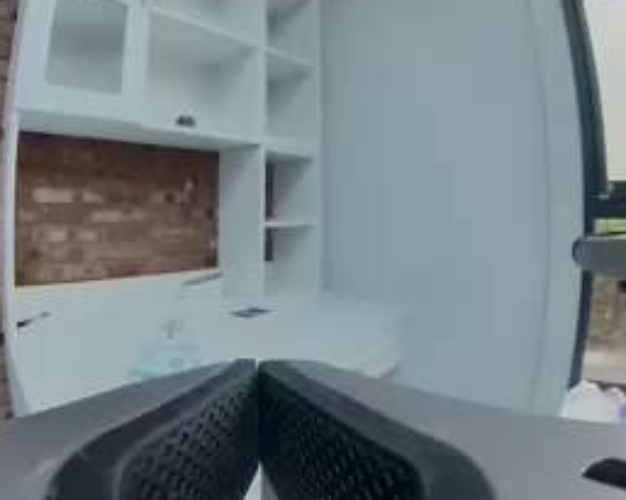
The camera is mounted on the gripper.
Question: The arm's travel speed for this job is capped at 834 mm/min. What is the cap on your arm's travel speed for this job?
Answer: The arm's travel speed is capped at 834 mm/min.

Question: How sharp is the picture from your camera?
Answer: Somewhat blurry and soft

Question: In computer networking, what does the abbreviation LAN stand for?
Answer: Local area network

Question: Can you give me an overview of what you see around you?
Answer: A white unit with shelves and cabinets stands over a white work surface, with a brick-patterned area at the back. To the right is a plain pale wall and then a dark-framed window or glass door. The dark, textured gripper fingers are in the foreground at the bottom.

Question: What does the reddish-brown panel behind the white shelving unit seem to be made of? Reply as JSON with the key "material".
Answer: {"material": "brick"}

Question: Is the camera more than 32cm away from the spot near 169,352?
Answer: yep

Question: I'd like to know which is nearer the camera: the spot at 568,250 or the spot at 454,313.
Answer: the spot at 568,250

